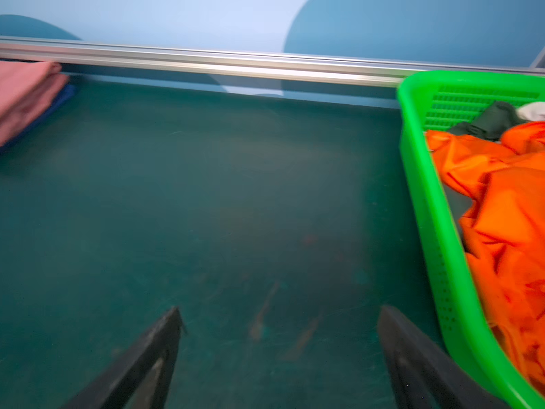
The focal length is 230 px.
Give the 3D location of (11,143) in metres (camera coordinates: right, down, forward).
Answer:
(-0.465, -0.102, 0.410)

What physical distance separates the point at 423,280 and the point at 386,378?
0.105 metres

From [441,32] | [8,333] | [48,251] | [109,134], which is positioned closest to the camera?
[8,333]

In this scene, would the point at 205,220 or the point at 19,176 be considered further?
the point at 19,176

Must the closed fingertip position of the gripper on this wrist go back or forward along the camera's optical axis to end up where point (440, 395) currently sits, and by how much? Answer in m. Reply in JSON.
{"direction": "back", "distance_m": 0.032}

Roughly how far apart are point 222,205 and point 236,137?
13.9 centimetres

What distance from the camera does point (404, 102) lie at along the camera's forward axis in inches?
11.11

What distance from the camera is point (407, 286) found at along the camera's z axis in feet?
0.838

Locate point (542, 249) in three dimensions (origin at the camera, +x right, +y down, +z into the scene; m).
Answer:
(0.240, 0.037, 0.202)

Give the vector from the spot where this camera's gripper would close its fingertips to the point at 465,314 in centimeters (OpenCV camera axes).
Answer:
(12.8, 2.3, 5.7)

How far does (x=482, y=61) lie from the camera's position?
35.0cm

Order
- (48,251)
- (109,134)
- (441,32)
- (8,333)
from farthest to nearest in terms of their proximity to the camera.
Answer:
(109,134) > (441,32) > (48,251) > (8,333)

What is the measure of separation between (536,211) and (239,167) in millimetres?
338

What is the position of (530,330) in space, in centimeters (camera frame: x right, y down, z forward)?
(21.5, 9.8, 19.3)

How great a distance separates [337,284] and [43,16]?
70.2 centimetres

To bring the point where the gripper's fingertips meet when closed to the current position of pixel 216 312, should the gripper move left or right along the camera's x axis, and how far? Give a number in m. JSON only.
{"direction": "left", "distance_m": 0.059}

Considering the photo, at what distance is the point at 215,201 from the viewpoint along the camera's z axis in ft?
1.077

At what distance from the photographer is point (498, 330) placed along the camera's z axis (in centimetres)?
17.8

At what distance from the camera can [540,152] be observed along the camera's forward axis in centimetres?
24.7

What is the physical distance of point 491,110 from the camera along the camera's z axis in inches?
12.21

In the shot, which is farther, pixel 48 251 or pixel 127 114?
pixel 127 114

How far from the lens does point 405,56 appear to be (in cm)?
36.7

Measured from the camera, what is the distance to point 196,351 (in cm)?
22.8

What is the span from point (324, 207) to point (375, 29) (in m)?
0.281

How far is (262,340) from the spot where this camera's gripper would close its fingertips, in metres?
0.156

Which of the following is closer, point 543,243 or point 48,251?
point 543,243

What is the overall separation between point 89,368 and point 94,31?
1.798 feet
